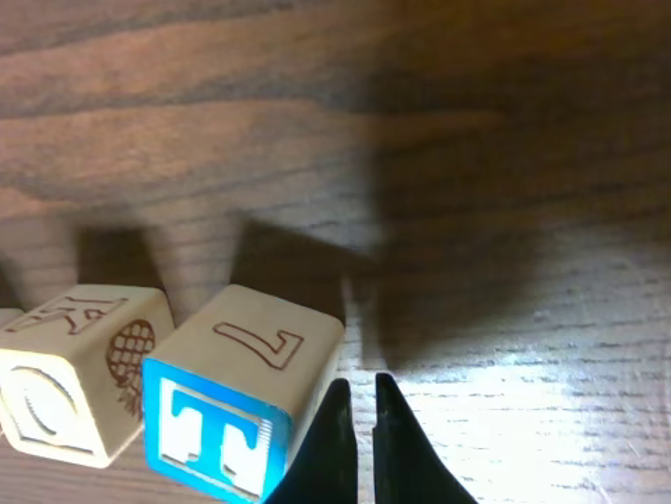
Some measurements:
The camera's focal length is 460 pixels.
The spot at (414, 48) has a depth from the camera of 0.077 m.
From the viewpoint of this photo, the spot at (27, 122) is 0.110 m away.
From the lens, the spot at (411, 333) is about 0.098 m away.
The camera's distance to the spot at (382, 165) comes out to 0.087 m.
